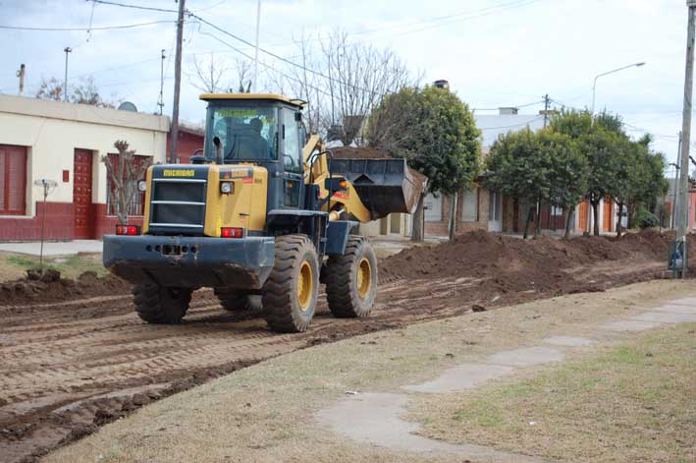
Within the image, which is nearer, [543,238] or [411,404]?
[411,404]

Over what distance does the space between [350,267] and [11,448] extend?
8263 millimetres

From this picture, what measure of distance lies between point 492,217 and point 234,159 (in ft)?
131

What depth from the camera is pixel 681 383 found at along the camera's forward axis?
9.05 metres

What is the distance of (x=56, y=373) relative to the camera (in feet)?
33.1

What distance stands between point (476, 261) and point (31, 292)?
1280 centimetres

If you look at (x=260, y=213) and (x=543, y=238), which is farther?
(x=543, y=238)

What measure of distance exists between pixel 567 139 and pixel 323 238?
105 feet

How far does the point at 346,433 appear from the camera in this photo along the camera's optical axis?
7.13m

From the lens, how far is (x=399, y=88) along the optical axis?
32.0 metres

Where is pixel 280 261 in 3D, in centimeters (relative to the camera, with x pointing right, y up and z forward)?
(-92, -41, 1280)

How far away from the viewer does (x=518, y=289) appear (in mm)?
21141

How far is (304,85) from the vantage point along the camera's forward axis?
30891 mm

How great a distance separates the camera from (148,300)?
44.8 feet

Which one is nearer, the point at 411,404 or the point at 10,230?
the point at 411,404

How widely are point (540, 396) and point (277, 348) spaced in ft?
15.0

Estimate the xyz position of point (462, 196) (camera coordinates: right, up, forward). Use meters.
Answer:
(6.07, 1.87, 49.69)

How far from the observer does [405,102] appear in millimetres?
32562

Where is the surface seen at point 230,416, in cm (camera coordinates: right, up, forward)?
(-96, -150, 763)

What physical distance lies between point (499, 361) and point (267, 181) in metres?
4.39

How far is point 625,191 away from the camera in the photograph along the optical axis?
48.8m

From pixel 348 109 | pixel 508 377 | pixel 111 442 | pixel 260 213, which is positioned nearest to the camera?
pixel 111 442

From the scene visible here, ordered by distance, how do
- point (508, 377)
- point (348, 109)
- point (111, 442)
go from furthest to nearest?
point (348, 109) > point (508, 377) > point (111, 442)
